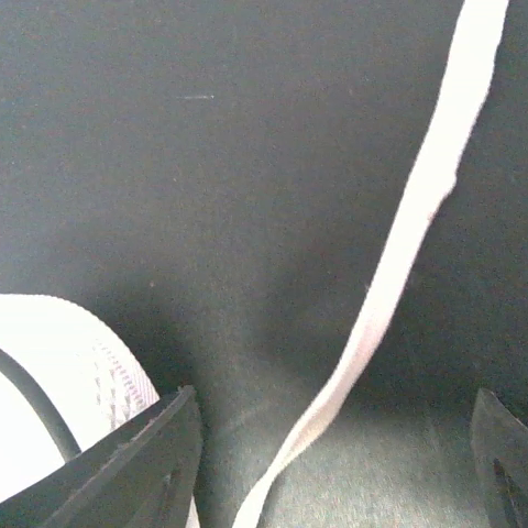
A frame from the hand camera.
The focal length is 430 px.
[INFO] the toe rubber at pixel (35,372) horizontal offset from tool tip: Left by 7 cm.
